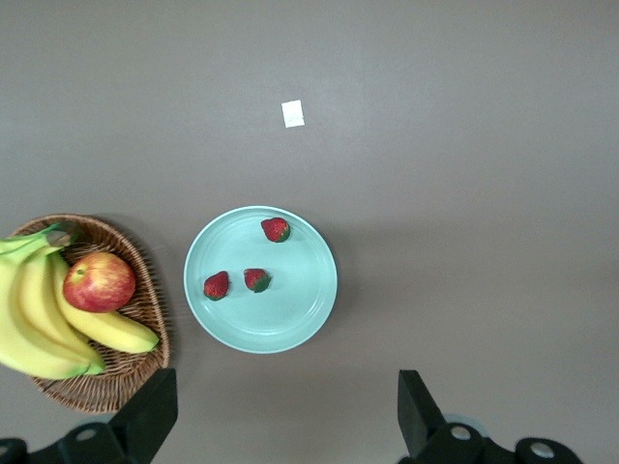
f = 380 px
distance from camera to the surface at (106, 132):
47.5 cm
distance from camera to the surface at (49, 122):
47.4 cm
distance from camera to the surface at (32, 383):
54.3 cm
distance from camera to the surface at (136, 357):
52.4 cm
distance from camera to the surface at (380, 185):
48.2 cm
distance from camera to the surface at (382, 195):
48.5 cm
